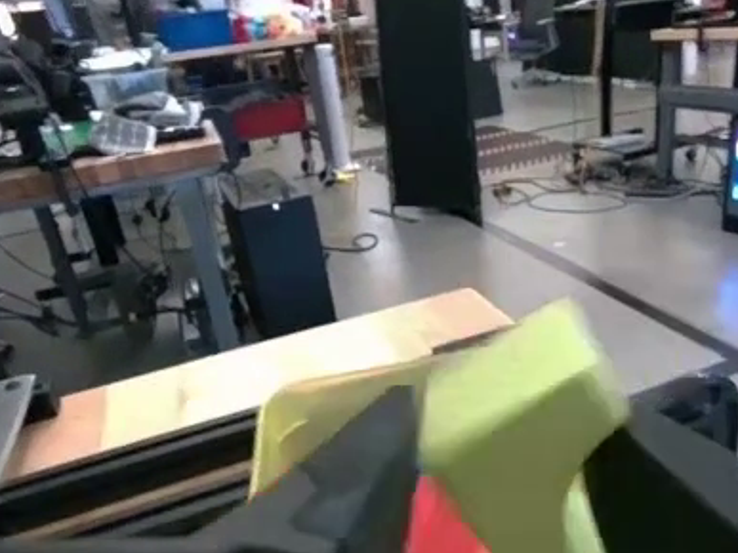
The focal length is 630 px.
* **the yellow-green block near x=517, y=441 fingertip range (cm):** 2.6
